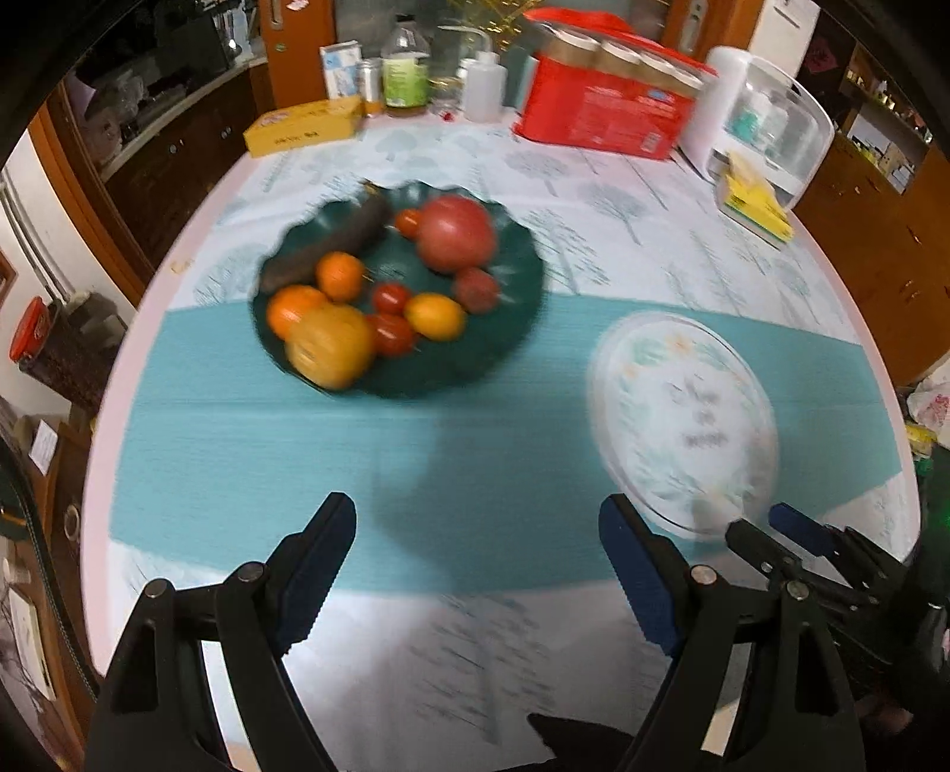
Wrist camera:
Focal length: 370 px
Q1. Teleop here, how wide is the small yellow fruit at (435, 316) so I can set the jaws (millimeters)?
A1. 44 millimeters

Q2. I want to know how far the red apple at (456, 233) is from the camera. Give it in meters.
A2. 0.237 meters

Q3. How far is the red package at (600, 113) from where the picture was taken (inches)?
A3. 14.9 inches

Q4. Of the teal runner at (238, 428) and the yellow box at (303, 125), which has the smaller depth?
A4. The teal runner

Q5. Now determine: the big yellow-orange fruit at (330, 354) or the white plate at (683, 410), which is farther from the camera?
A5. The white plate

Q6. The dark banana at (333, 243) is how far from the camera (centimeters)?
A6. 26.6 centimeters

